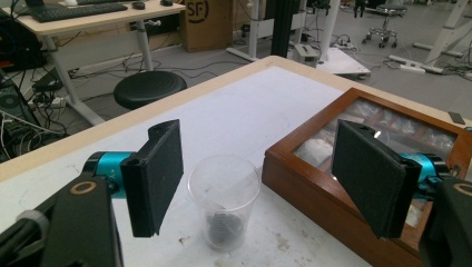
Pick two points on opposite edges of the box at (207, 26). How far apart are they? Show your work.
Actual size: about 54.8 cm
Endpoints: (179, 26), (232, 26)
Size in pixels = 232 - 179 = 53 px
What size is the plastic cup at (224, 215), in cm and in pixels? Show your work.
Actual size: about 10.4 cm
Endpoints: (224, 156), (224, 250)
Size in pixels = 250 - 156 = 94 px
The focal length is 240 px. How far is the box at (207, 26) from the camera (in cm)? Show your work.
Depth = focal length * actual size / size in pixels = 240 * 54.8 / 53 = 248.2 cm
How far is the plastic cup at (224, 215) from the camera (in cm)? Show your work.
Depth = focal length * actual size / size in pixels = 240 * 10.4 / 94 = 26.6 cm
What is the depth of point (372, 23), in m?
3.569
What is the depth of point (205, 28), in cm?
248.0
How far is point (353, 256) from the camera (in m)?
0.268
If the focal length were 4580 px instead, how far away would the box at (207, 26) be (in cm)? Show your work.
Depth = focal length * actual size / size in pixels = 4580 * 54.8 / 53 = 4735.5 cm
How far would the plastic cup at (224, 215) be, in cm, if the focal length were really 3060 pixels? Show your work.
Depth = focal length * actual size / size in pixels = 3060 * 10.4 / 94 = 338.6 cm
